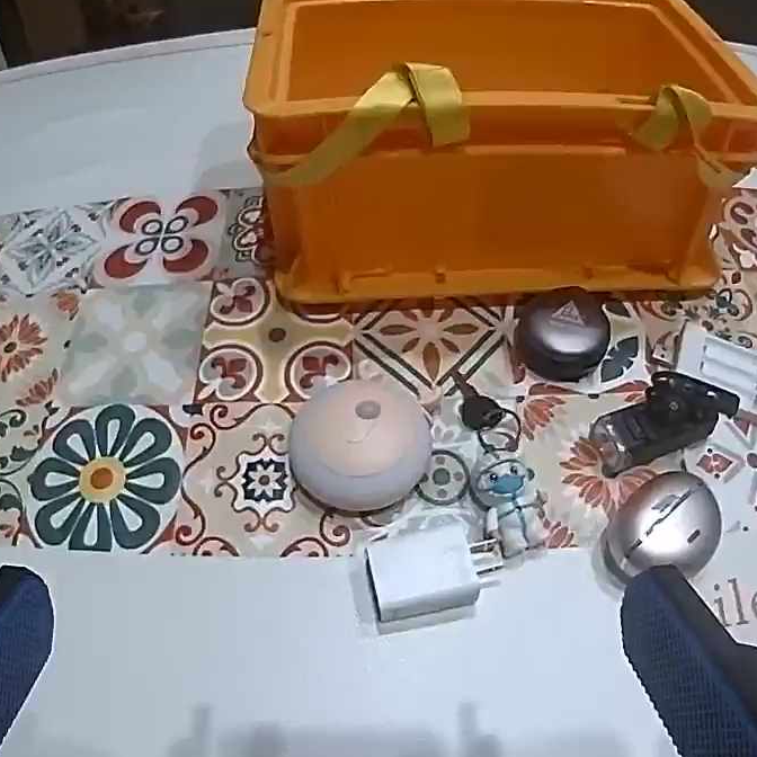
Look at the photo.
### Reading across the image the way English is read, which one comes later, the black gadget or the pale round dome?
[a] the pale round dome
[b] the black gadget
[b] the black gadget

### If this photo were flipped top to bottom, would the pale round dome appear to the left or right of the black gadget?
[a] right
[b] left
[b] left

